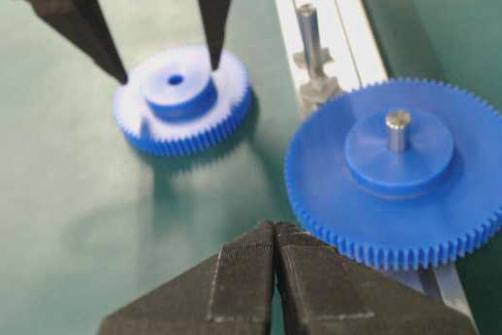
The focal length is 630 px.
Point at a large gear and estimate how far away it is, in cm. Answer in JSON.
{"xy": [418, 206], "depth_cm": 33.6}
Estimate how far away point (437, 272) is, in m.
0.35
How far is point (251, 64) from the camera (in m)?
0.53
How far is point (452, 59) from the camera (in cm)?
48.3
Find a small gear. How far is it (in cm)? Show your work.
Position in the image: (176, 107)
Edges: (121, 131), (245, 69)
Size in the image = sqrt((245 - 121)^2 + (131 - 69)^2) = 139 px
Actual size ≈ 10.8 cm
Distance from the camera = focal length * actual size / size in the image = 630 * 10.8 / 139 = 48.9 cm
